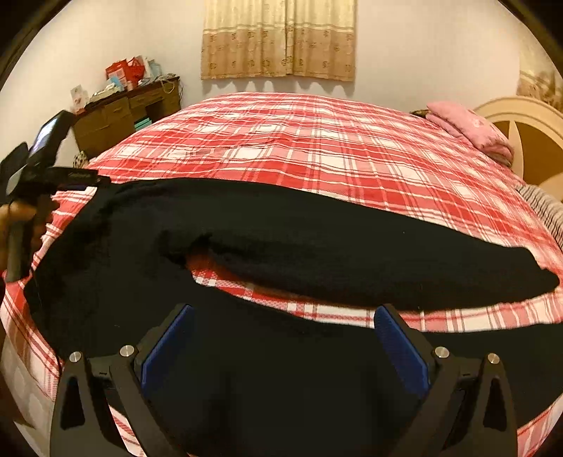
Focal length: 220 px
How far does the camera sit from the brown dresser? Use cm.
115.5
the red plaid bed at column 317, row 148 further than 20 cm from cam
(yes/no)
yes
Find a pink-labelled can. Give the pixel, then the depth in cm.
not in frame
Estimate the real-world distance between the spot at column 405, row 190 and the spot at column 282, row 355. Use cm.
33.2
